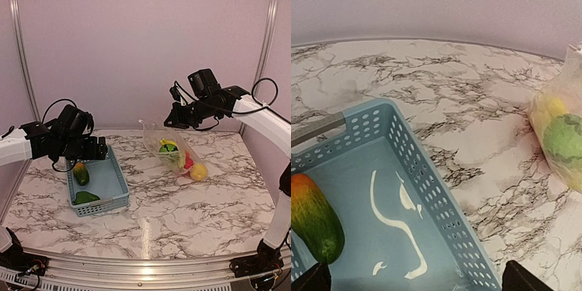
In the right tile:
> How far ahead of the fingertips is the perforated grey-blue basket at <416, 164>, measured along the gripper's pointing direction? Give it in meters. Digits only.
0.188
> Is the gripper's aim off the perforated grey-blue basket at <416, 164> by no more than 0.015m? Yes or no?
no
